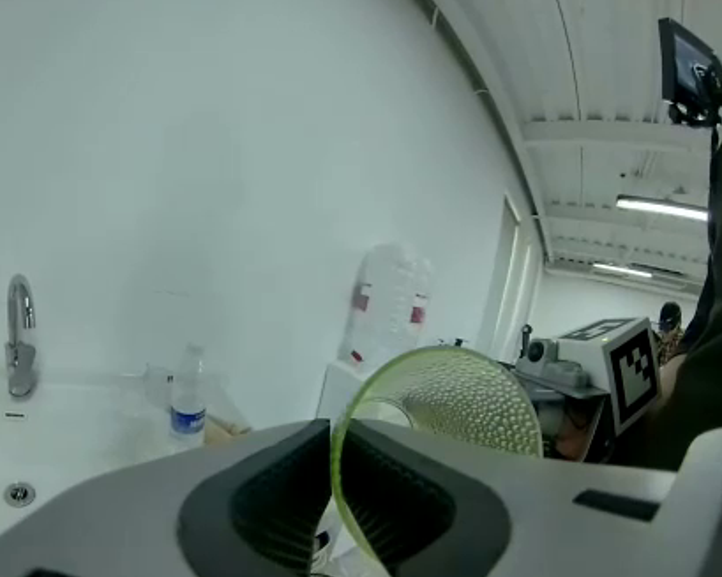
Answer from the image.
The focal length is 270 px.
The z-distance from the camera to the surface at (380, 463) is 0.08 meters.
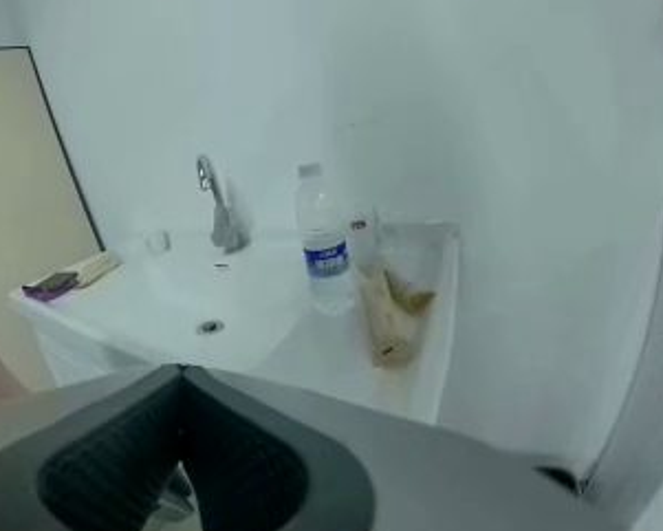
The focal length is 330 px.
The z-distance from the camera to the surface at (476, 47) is 0.54 meters.
